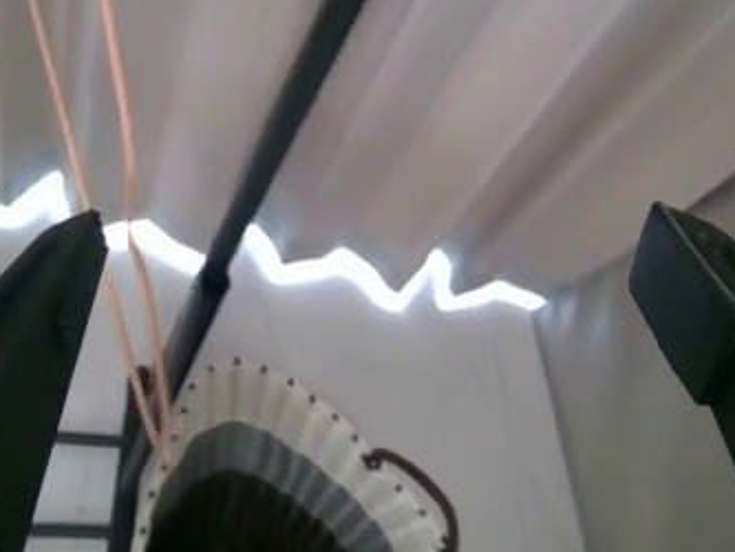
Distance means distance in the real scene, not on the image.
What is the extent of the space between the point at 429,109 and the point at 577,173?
29.6 cm

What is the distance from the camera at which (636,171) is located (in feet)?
4.021

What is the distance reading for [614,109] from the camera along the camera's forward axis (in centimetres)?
109.5

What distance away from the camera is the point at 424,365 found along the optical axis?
147.4 cm

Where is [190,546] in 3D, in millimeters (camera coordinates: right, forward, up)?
(-263, 1062, -400)

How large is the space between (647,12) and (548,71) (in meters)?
0.148

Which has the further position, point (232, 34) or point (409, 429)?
point (409, 429)

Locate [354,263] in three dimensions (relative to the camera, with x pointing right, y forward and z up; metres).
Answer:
(-0.029, 1.489, 0.028)

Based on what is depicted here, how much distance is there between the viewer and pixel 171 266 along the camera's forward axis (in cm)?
135.0

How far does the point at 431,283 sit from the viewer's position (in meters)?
1.549

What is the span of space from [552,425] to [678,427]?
0.289m

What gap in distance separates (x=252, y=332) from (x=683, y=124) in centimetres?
81.3

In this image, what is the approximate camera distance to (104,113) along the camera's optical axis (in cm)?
113.2

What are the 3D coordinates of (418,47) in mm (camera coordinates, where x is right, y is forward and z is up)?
(71, 1001, 323)

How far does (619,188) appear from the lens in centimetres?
126.5

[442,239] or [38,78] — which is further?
[442,239]

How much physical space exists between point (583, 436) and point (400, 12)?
0.950 meters

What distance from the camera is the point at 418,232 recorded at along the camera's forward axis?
1410 millimetres

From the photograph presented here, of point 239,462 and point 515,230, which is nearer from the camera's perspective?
point 239,462

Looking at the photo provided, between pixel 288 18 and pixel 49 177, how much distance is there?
0.609 meters

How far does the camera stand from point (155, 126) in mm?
1167
